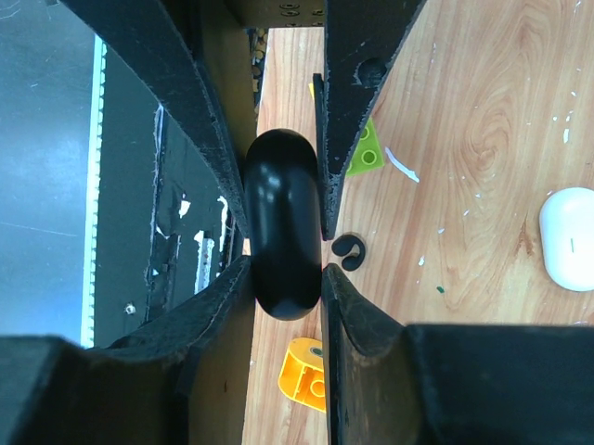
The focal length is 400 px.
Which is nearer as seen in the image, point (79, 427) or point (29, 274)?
point (79, 427)

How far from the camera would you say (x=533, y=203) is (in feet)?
0.872

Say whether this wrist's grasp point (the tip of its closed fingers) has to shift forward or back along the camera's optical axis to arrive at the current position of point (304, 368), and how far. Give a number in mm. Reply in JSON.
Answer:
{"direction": "forward", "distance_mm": 132}

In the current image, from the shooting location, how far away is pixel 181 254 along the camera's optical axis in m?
0.335

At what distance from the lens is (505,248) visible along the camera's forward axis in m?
0.275

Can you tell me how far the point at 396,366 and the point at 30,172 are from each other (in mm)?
403

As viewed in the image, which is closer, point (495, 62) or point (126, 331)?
point (495, 62)

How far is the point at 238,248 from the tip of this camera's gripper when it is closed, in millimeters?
180

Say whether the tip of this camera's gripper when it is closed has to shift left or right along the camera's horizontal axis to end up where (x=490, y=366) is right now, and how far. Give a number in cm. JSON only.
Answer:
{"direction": "right", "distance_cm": 1.9}

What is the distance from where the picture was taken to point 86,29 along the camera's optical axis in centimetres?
31.9

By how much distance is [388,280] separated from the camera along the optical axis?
0.298m

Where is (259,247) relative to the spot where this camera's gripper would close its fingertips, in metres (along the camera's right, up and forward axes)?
(-0.009, 0.009, -0.022)

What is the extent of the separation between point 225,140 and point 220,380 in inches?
2.57

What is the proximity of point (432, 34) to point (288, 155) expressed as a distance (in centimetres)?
20.1

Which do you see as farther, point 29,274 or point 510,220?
point 29,274

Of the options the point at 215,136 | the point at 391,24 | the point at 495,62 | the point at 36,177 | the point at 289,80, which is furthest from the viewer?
the point at 36,177

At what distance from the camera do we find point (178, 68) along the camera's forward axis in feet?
0.306

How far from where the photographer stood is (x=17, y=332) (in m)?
0.390

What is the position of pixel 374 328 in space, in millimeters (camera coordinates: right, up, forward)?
(16, -22, 83)

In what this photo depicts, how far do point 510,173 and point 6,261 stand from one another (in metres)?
0.438

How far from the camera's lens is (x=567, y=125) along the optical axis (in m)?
0.254

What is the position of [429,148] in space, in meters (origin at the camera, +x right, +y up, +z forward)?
(0.093, 0.052, 0.276)

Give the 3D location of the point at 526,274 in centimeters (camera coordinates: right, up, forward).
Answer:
(16.1, -3.7, 27.4)

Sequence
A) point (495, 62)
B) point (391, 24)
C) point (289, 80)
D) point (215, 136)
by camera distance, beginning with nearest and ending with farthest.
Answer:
1. point (391, 24)
2. point (215, 136)
3. point (495, 62)
4. point (289, 80)

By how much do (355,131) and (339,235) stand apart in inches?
7.66

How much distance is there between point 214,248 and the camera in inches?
12.93

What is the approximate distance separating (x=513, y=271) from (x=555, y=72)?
0.134m
